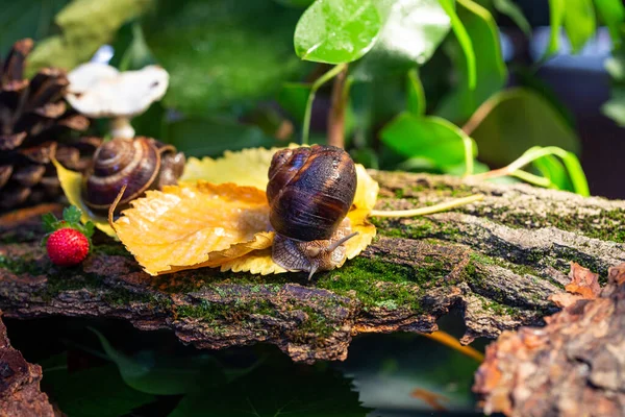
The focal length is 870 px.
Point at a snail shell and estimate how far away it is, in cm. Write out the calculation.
Pixel: (310, 206)
Edge pixels: (308, 277), (315, 145)
Size in the image = sqrt((315 - 308)**2 + (277 - 145)**2) = 132 px
Real size ~ 4.7 cm
Distance from the camera = focal length * real size / size in the image = 870 * 4.7 / 132 = 31.0 cm
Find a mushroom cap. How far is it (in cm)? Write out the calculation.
Pixel: (115, 90)
Edge pixels: (66, 93), (167, 87)
Size in the image = sqrt((167 - 66)**2 + (93 - 87)**2) = 101 px
Real size ~ 4.5 cm
Distance from the camera = focal length * real size / size in the image = 870 * 4.5 / 101 = 38.8 cm
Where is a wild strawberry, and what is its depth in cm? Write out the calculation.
Pixel: (67, 238)
Edge pixels: (65, 209), (69, 265)
Size in the image = sqrt((69 - 65)**2 + (265 - 209)**2) = 56 px
Real size ~ 2.1 cm
Distance from the camera = focal length * real size / size in the image = 870 * 2.1 / 56 = 32.6 cm
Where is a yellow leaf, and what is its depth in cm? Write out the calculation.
Pixel: (221, 218)
Edge pixels: (115, 228), (375, 199)
Size in the image = sqrt((375 - 115)**2 + (228 - 199)**2) = 262 px
Real size ~ 10.0 cm
Distance from the camera = focal length * real size / size in the image = 870 * 10.0 / 262 = 33.2 cm
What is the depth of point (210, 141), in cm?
45.8
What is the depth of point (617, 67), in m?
0.506
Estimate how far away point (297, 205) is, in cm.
30.9
